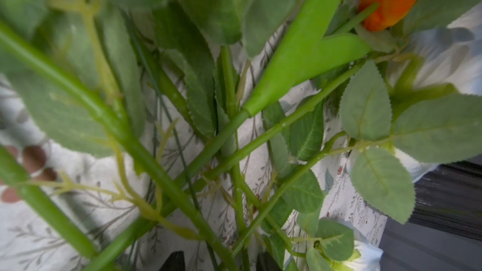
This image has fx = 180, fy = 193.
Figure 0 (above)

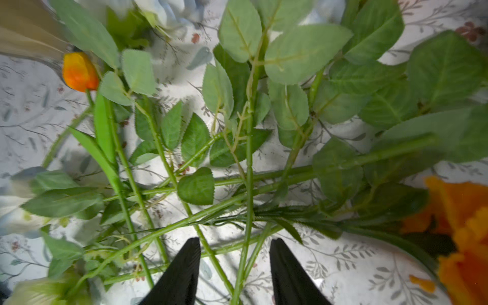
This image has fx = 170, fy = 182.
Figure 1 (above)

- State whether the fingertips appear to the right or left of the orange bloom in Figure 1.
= right
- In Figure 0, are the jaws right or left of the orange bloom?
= left
